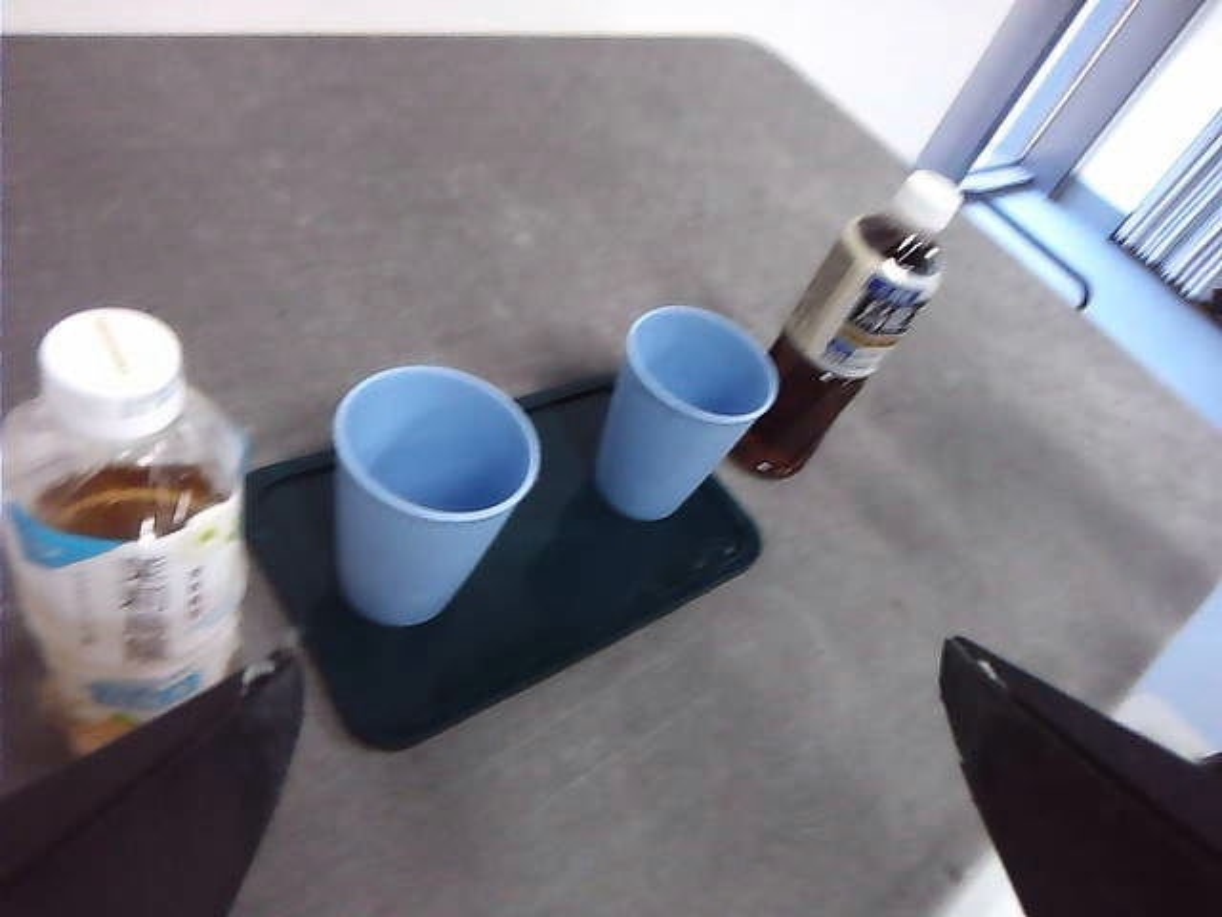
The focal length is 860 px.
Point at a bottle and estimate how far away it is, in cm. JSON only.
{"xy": [881, 272], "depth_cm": 45.5}
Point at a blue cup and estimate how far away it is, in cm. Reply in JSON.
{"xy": [434, 447], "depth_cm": 40.8}
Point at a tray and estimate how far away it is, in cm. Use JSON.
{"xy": [575, 574], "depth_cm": 47.3}
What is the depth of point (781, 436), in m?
0.55
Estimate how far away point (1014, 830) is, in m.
0.10
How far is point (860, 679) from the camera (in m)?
0.50
